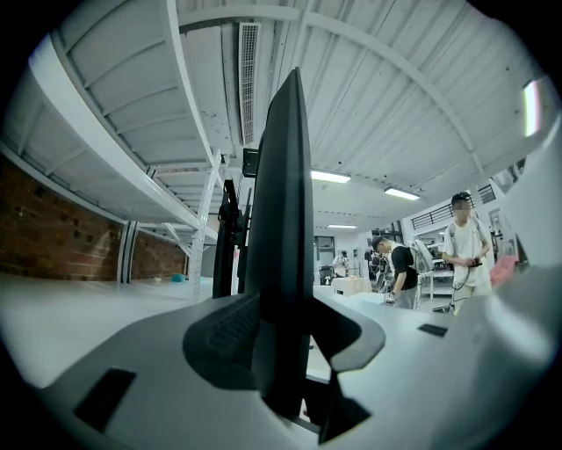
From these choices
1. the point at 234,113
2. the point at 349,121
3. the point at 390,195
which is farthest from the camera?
the point at 390,195

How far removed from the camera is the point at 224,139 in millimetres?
1301

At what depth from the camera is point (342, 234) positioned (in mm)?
5640

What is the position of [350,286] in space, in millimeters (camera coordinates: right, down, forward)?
(1720, 1533, 2906)

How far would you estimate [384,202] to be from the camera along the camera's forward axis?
339.1 cm

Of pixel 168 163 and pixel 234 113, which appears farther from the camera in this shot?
pixel 234 113

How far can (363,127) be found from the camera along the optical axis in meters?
1.382

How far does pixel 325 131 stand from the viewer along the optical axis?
1526 millimetres

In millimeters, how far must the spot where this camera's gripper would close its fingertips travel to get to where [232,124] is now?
1683

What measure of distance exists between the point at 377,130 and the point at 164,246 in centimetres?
295.9

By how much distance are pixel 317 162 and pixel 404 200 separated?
129.39 inches

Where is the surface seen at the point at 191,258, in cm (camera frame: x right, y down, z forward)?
(-47.3, 18.2, 61.1)

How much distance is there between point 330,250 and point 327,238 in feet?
1.693

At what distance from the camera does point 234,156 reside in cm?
199.9

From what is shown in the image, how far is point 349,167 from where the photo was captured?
2176 millimetres

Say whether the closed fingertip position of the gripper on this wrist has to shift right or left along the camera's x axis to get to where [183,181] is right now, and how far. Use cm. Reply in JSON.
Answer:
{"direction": "left", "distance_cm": 85.6}

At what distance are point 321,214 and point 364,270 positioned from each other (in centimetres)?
344.1

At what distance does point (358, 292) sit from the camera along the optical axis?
2.939m

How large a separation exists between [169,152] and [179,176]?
0.944 feet

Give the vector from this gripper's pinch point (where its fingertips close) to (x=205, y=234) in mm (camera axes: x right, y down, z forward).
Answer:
(-482, 8, 657)

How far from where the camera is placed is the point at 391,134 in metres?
1.369

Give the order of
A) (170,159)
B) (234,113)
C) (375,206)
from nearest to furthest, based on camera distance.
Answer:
(170,159) < (234,113) < (375,206)

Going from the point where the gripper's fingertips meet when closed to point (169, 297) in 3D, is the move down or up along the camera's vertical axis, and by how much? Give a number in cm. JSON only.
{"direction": "down", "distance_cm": 32.7}

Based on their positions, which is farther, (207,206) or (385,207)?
(385,207)

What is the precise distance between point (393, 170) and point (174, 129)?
324.2cm

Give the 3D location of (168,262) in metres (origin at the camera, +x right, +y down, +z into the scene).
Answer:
(-1.220, 0.409, 1.144)
